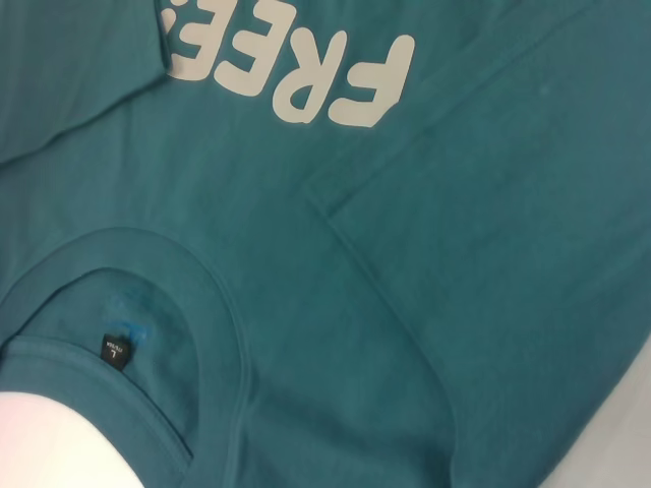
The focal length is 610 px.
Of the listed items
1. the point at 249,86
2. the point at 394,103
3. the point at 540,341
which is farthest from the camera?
the point at 249,86

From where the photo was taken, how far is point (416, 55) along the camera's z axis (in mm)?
294

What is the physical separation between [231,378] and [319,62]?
6.45 inches

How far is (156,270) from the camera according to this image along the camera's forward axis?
323 millimetres

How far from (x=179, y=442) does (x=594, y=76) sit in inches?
9.64

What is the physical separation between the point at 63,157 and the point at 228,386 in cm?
18.7

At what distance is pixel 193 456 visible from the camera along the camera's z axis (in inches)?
11.31

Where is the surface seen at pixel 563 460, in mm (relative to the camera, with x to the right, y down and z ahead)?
(83, 77, 224)

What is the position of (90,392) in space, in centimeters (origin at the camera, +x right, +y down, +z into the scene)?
(-12.5, 7.5, 32.1)

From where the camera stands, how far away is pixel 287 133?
1.028ft

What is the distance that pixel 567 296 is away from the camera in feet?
0.772

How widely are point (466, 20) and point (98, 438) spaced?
0.888 ft

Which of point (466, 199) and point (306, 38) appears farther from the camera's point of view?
point (306, 38)

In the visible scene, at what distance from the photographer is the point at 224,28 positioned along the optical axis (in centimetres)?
35.1

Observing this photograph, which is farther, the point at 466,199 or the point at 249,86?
the point at 249,86

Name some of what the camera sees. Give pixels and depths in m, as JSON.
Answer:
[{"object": "lettering", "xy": [309, 73], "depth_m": 0.318}]

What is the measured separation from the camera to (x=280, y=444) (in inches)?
10.61

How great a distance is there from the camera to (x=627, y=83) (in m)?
0.250
